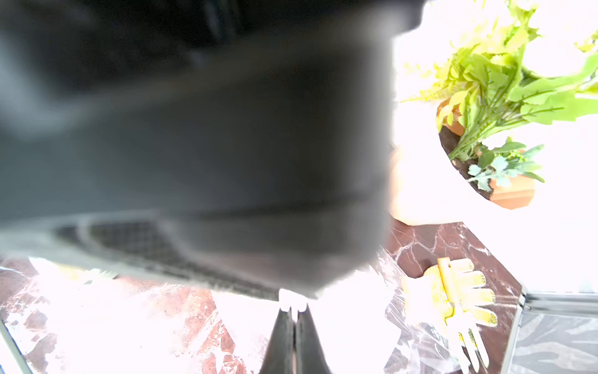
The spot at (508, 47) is 28.8 cm above the table.
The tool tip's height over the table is 27.2 cm.
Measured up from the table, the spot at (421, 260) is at 0.0 cm.
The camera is 37.6 cm above the table.
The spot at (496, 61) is 27.8 cm above the table.
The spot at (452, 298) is 1.6 cm above the table.
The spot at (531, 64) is 29.5 cm above the table.
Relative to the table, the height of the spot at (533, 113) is 25.7 cm.
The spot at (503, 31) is 29.0 cm above the table.
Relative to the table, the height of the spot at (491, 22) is 28.8 cm.
